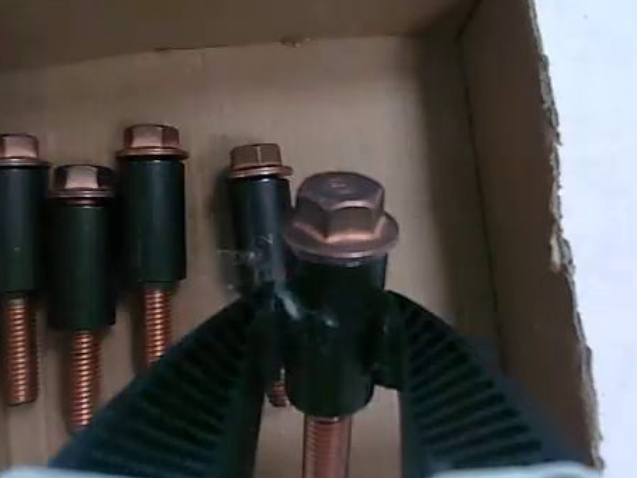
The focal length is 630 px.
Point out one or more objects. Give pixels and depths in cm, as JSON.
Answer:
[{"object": "cardboard box", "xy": [497, 117], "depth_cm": 17.3}]

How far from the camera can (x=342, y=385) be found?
4.84 inches

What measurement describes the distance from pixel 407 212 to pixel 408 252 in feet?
0.04

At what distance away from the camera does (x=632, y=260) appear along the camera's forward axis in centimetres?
19.5

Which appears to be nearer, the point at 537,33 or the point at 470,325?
the point at 537,33

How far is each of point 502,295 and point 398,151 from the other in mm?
53

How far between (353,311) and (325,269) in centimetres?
1.1

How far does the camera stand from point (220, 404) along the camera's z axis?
9.9 cm

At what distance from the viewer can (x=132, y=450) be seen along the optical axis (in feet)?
0.29

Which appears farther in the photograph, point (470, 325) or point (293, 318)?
point (470, 325)

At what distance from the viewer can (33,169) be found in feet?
0.58

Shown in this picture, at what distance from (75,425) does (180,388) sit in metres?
0.10

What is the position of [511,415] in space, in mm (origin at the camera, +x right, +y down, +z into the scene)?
(29, 26, 94)

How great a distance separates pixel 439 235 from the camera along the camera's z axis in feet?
0.62

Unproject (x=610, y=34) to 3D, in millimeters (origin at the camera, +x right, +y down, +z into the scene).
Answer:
(95, -66, 198)

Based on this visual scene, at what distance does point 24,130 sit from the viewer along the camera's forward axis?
0.19 m

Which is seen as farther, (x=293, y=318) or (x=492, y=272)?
(x=492, y=272)

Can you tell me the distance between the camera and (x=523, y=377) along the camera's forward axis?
0.18m
